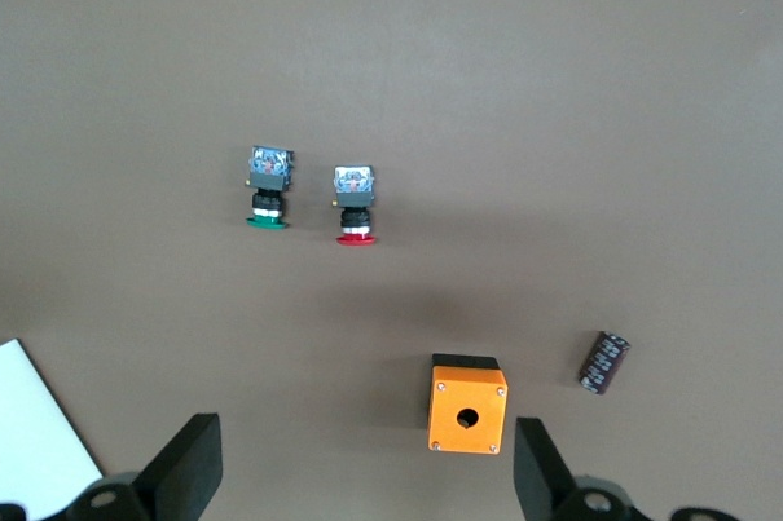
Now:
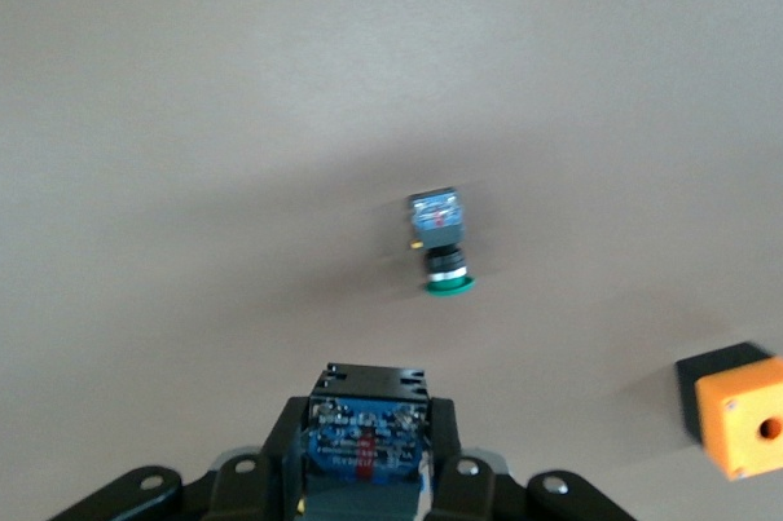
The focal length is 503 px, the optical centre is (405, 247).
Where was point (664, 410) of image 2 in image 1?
[414, 390]
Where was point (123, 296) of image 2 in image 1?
[25, 145]
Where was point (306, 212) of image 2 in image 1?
[181, 131]
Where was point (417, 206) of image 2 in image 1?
[256, 153]
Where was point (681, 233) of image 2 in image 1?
[460, 250]
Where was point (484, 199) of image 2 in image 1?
[316, 170]
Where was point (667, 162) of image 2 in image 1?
[462, 191]
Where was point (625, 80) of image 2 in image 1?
[445, 119]
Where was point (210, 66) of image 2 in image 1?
[145, 0]
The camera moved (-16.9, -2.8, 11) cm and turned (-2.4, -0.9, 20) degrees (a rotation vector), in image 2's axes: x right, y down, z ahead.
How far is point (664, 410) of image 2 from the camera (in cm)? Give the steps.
Same point in image 1: (414, 390)
Lens distortion: small
With the camera's turn undone = (414, 390) rotated by (2.4, 0.9, -20) degrees = (466, 355)
Disparity in x = 466 - 664 = -198 px
Pixels from centre = 466 - 405 = 61 px
Depth = (focal length * move right - pixels from centre * move ahead) / disparity = (503 * (-16.9) - 61 * 11) / (-198) = (-8500.7 - 671) / (-198) = -9171.7 / (-198) = 46.3 cm
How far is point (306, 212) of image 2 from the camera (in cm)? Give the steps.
Same point in image 1: (181, 131)
Lens distortion: small
With the camera's turn undone = (181, 131) rotated by (2.4, 0.9, -20) degrees = (159, 193)
Disparity in x = 159 - 306 = -147 px
Pixels from centre = 159 - 405 = -246 px
Depth = (focal length * move right - pixels from centre * move ahead) / disparity = (503 * (-16.9) - (-246) * 11) / (-147) = (-8500.7 - (-2706)) / (-147) = -5794.7 / (-147) = 39.4 cm
